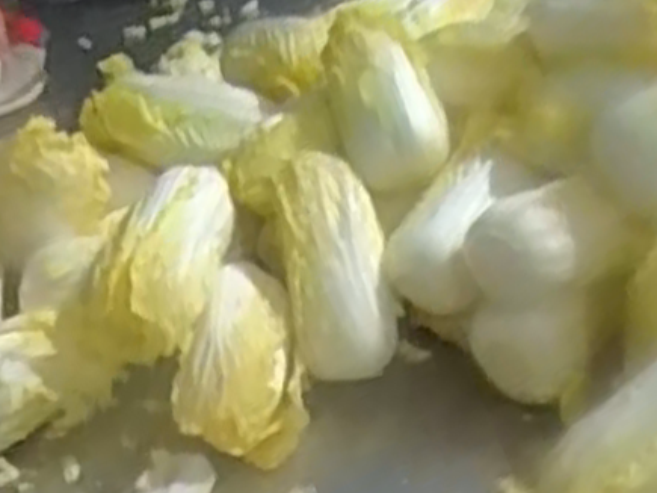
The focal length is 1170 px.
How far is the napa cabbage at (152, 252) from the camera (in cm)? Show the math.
Endpoints: (208, 166), (124, 362)
True size: about 14.2 cm
Size in pixels = sqrt((208 - 124)^2 + (362 - 166)^2) = 213 px
Distance = focal length * true size / size in pixels = 1170 * 14.2 / 213 = 78.0 cm
